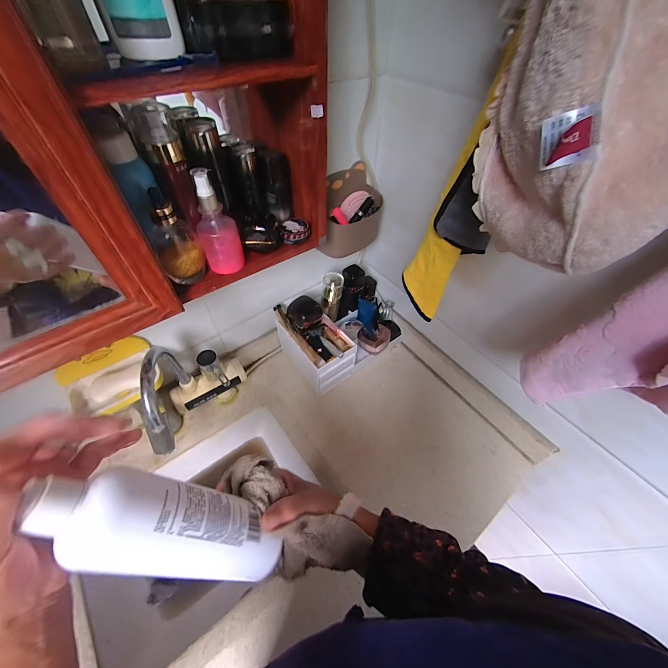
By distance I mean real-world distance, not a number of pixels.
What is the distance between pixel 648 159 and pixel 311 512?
385 millimetres

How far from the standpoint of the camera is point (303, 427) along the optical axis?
65.3 centimetres

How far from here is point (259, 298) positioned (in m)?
0.667

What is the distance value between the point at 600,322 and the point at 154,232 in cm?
52.8

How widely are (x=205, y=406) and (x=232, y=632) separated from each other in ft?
1.287

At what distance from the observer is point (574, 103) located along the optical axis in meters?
0.183

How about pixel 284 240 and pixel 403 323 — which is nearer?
pixel 284 240

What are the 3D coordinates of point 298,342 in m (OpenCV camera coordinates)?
(-0.078, 0.018, 0.645)

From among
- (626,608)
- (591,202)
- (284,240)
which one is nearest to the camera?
(591,202)

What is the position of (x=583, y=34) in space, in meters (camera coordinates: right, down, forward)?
(0.146, -0.176, 0.171)

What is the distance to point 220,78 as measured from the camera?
0.287 meters

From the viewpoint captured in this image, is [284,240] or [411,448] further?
[411,448]

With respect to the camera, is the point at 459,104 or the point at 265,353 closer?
the point at 459,104

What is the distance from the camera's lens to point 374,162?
0.608 m

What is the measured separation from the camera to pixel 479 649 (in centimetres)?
17.3

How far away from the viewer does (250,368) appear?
2.418ft

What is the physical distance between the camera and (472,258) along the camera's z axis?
56.4cm

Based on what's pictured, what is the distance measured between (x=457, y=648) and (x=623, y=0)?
1.259 feet

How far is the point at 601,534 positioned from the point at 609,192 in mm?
746

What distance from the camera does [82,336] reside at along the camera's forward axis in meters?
0.341

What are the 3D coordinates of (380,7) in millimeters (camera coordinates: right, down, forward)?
(72, -503, 450)

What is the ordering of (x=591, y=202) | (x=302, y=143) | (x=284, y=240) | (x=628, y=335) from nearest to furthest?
1. (x=591, y=202)
2. (x=628, y=335)
3. (x=302, y=143)
4. (x=284, y=240)

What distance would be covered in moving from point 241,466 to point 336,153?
1.885ft
